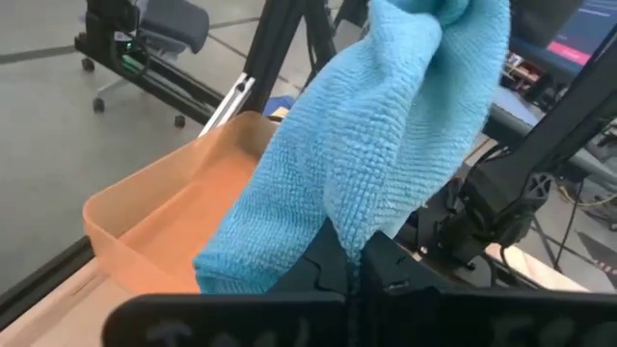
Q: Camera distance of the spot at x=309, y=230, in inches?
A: approximately 4.1 inches
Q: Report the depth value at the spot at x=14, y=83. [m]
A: approximately 1.462 metres
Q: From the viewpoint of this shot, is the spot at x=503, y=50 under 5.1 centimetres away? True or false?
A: false
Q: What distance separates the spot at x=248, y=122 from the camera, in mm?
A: approximately 421 millimetres
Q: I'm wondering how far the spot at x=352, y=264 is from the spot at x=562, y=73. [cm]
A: approximately 79.4 centimetres
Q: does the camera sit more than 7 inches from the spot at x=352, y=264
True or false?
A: false
